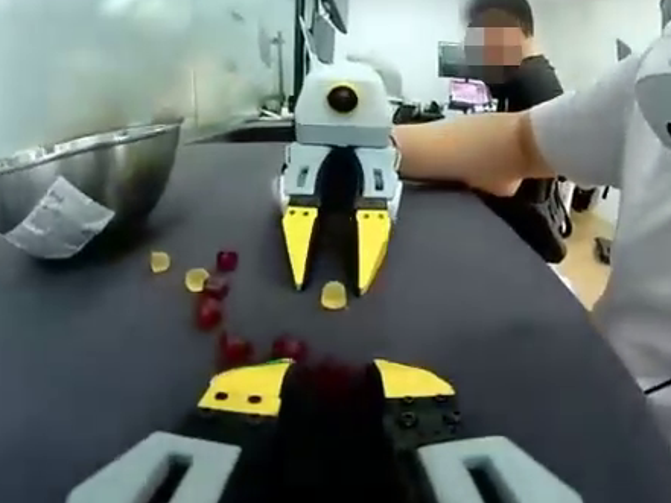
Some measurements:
The steel bowl seen at (79, 173) from the yellow candy seen at (333, 295), distance? Reply in plain English.
Straight-line distance, the steel bowl seen at (79, 173) to the yellow candy seen at (333, 295): 0.167 m.
Guess how far the steel bowl seen at (79, 173) is from the lens. Use a full sentence.
In camera coordinates, the steel bowl seen at (79, 173) has a depth of 0.140 m.
How far from point (414, 142) is point (233, 265)? Tell me briefly.
Straight-line distance, point (233, 265) to point (414, 142): 0.257 m.
How far does the camera sit from point (101, 136)? Use a full sentence.
Point (101, 136) sits 0.269 m from the camera.
